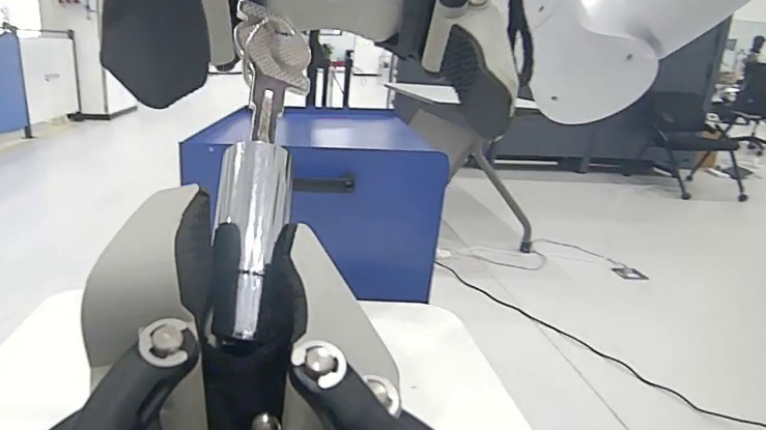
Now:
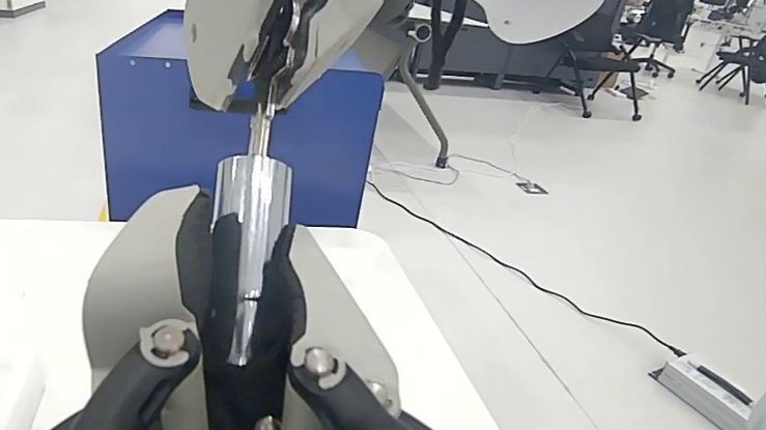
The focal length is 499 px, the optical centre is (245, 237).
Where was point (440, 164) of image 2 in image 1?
[524, 249]
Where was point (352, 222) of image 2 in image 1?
[423, 298]
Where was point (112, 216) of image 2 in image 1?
hidden
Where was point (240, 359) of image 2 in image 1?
moved
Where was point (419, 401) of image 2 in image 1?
out of view
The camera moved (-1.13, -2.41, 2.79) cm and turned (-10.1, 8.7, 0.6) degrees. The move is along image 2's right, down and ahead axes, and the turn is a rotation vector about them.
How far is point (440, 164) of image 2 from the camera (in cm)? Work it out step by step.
In image 1: (524, 249)
Lens distortion: small
Corrected for the turn = (524, 249) rotated by (10.1, -8.7, -0.6) degrees = (434, 160)
Disparity in x = 434 − 440 = -6 px, too small to triangulate
Estimated depth ≈ 263.5 cm
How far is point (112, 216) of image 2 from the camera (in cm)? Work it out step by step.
In image 1: hidden, so can't triangulate
Estimated depth ≈ 79.5 cm
